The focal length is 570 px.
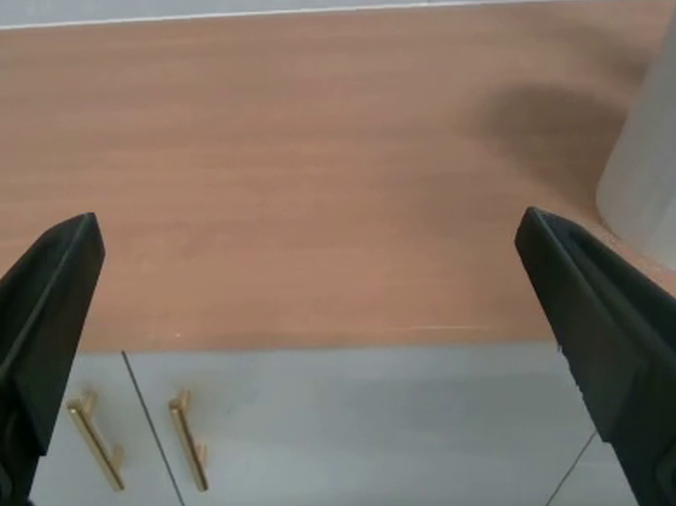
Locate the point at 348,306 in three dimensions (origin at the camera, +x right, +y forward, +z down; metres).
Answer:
(0.006, 0.428, 0.040)

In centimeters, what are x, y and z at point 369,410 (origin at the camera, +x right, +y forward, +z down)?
(2.4, 46.2, 12.7)

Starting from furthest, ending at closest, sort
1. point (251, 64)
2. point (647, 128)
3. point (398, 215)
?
point (251, 64) → point (398, 215) → point (647, 128)

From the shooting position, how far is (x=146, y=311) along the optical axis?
1.367ft

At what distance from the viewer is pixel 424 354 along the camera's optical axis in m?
0.409

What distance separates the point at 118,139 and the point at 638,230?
492 millimetres

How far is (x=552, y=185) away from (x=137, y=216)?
14.91 inches

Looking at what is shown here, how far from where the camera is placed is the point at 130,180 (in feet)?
1.762

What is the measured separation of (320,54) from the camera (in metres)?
0.730

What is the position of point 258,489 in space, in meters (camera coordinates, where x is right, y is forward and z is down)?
(-0.084, 0.580, 0.246)

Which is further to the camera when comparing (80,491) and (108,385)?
(80,491)

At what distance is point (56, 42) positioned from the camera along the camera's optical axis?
0.771 m

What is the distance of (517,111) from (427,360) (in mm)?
339

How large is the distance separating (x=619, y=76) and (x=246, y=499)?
0.639 meters

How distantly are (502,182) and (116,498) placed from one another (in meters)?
0.511

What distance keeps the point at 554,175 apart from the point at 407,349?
0.250m

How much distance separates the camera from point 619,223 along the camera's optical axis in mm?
441

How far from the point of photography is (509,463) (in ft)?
1.854

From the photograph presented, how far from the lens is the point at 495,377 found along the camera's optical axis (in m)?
0.436

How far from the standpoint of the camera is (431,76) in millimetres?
685

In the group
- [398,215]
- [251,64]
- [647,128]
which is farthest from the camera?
[251,64]

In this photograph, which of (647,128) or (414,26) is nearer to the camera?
(647,128)

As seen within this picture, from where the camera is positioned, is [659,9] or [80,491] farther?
[659,9]
